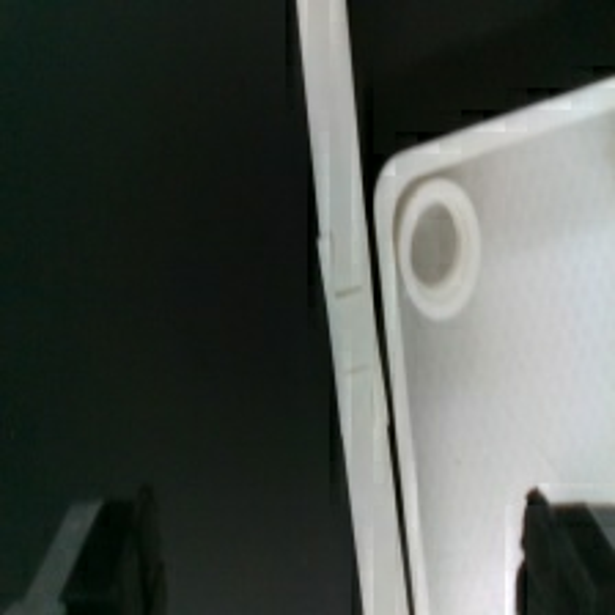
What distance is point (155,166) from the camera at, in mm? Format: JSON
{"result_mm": 225}
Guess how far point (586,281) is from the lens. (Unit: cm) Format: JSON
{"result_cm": 20.5}
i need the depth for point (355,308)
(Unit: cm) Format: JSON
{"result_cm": 19.2}
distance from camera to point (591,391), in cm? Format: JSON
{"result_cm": 21.0}
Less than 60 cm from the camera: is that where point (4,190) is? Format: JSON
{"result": true}
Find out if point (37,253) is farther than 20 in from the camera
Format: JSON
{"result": false}
